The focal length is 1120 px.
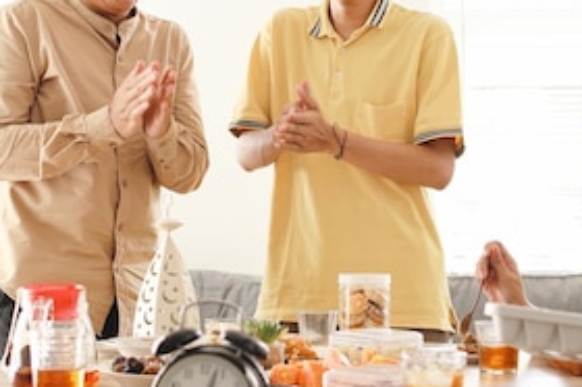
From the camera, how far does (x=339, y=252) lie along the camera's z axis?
2.51 metres

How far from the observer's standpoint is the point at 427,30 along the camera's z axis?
2.66 m

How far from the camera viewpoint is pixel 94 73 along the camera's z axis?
259cm

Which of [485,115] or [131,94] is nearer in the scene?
[131,94]

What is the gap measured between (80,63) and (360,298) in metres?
0.93

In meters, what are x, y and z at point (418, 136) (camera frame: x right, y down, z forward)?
(0.29, -0.13, 2.55)

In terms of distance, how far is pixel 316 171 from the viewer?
258cm

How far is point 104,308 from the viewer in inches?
98.1

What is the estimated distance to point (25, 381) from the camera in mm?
1797

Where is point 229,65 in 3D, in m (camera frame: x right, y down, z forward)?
(-0.25, -0.53, 4.59)

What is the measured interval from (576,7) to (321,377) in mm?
3187

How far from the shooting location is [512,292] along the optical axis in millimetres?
2265

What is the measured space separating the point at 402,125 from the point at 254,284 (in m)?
1.80

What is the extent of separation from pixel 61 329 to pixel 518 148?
3253 mm

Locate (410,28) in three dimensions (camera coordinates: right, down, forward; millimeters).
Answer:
(287, -397, 2681)

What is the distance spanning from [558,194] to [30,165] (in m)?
2.69

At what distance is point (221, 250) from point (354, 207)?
6.89 ft

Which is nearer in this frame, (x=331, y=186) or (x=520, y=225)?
(x=331, y=186)

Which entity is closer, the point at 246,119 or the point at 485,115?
the point at 246,119

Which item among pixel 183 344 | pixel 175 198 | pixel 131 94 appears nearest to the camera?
pixel 183 344

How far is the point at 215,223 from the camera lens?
15.1 ft

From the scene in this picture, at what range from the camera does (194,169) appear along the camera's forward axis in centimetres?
256

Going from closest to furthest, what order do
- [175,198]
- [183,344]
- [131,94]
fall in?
[183,344] < [131,94] < [175,198]
